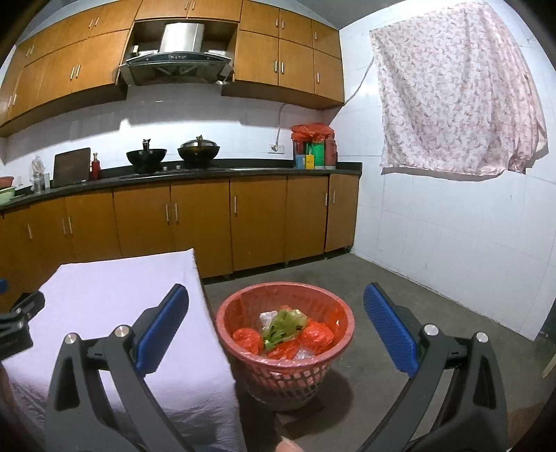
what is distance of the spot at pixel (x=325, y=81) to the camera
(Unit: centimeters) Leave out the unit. 162.7
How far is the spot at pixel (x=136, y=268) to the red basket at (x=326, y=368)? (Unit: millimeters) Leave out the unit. 593
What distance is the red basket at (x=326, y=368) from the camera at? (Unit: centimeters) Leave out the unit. 35.1
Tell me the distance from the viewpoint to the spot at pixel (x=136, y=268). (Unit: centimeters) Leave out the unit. 55.2
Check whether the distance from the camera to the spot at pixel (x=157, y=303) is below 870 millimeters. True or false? true
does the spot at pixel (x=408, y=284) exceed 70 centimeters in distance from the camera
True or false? true
